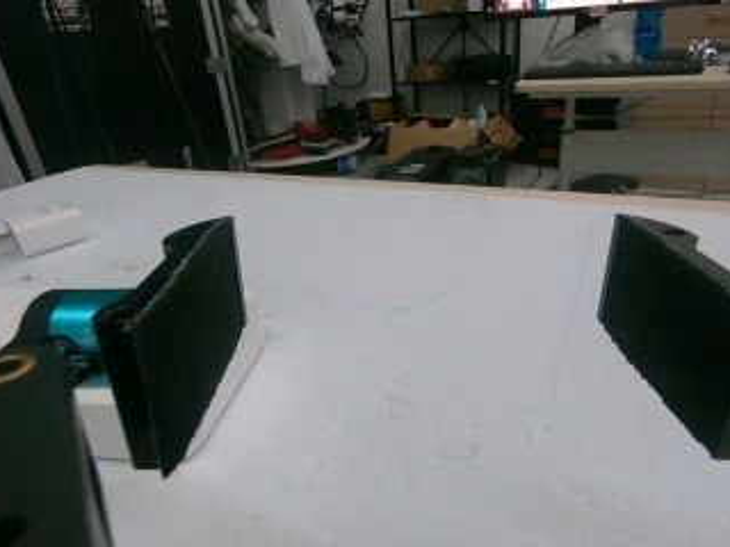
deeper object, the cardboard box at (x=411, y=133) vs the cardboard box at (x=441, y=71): The cardboard box at (x=441, y=71).
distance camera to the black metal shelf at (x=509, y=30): 2942 mm.
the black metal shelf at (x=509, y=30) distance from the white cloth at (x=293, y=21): 1277 mm.
